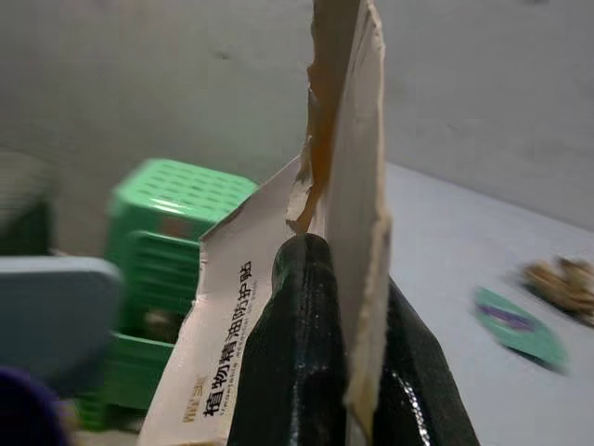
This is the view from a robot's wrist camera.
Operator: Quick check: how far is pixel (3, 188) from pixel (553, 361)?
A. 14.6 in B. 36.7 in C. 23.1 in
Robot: B
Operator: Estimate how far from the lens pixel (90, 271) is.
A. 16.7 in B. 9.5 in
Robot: A
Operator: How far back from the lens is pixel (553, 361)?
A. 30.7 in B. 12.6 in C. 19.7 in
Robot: B
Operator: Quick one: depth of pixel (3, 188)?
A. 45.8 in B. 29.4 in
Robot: B
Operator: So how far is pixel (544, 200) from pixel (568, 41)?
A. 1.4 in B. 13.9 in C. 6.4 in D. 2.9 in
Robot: B
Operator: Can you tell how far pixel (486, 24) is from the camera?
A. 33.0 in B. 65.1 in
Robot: A
